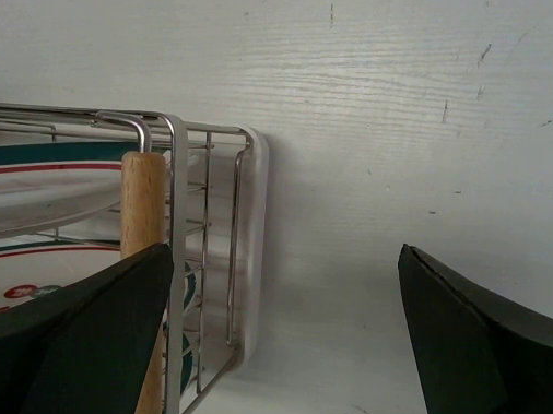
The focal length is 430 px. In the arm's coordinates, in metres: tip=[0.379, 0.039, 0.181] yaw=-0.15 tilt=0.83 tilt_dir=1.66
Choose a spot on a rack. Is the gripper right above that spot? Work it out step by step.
Rack: at (216, 199)
Where the gripper would land: (352, 211)
Gap right in the image ≈ -0.100 m
Gap up in the image ≈ 0.007 m
Image right, in the arm's axes = (cos(yaw), sin(yaw)) = (cos(-0.15), sin(-0.15)) = (0.989, -0.149)
Image up, in the arm's axes = (-sin(yaw), cos(yaw)) = (0.149, 0.989)
Move = gap right × image right + gap up × image up = -0.100 × (0.989, -0.149) + 0.007 × (0.149, 0.989) = (-0.098, 0.022) m
Goal = tip + move = (0.379, 0.039) + (-0.098, 0.022) = (0.281, 0.061) m
Distance to move = √((-0.098)² + 0.022²) = 0.100 m
Lined up (within 0.02 m)? 0.100 ≥ 0.02, so no
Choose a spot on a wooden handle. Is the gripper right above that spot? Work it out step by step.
Wooden handle: at (143, 167)
Where the gripper would land: (352, 211)
Gap right in the image ≈ -0.047 m
Gap up in the image ≈ 0.030 m
Image right, in the arm's axes = (cos(yaw), sin(yaw)) = (cos(-0.15), sin(-0.15)) = (0.989, -0.149)
Image up, in the arm's axes = (-sin(yaw), cos(yaw)) = (0.149, 0.989)
Move = gap right × image right + gap up × image up = -0.047 × (0.989, -0.149) + 0.030 × (0.149, 0.989) = (-0.042, 0.037) m
Goal = tip + move = (0.379, 0.039) + (-0.042, 0.037) = (0.337, 0.076) m
Distance to move = √((-0.042)² + 0.037²) = 0.056 m
Lined up (within 0.02 m)? 0.056 ≥ 0.02, so no
